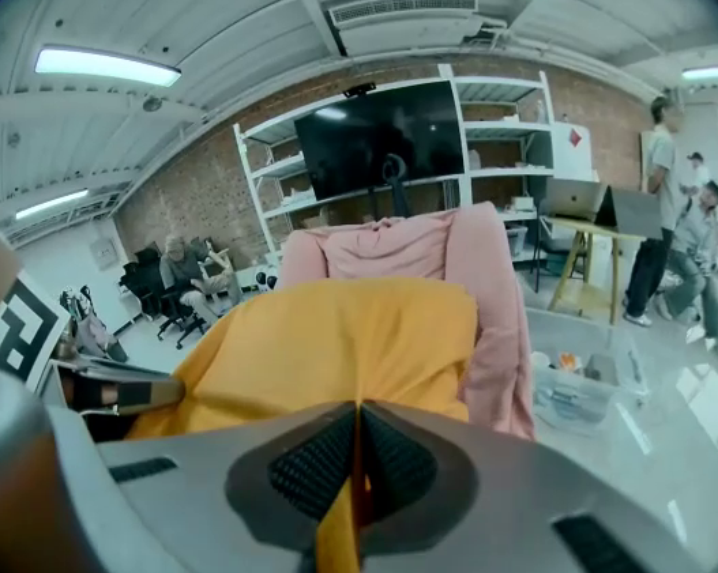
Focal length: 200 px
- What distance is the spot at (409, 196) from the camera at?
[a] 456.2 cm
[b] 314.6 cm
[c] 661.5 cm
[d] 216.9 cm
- d
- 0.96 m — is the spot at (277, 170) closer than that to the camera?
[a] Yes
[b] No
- b
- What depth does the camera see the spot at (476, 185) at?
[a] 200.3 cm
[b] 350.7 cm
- a
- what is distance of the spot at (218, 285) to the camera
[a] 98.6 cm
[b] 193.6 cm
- b
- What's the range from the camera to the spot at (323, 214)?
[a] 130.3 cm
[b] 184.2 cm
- b
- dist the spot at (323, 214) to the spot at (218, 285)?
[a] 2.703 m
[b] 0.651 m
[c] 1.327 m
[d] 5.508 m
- c
